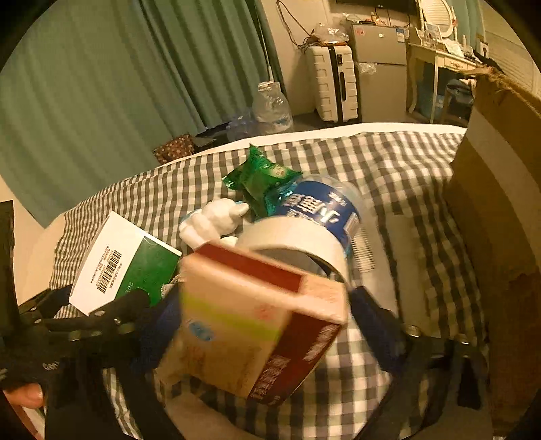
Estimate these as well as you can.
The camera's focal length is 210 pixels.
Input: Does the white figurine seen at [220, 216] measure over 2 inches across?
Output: no
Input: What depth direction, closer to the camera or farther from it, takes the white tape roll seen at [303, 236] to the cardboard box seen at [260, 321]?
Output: closer
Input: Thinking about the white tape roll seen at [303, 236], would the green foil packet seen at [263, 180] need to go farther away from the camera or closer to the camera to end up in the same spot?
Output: closer
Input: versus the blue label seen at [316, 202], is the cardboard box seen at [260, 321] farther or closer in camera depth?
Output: closer
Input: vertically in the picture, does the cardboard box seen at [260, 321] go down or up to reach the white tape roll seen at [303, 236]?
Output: up
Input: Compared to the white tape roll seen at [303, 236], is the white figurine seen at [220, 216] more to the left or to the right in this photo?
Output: left
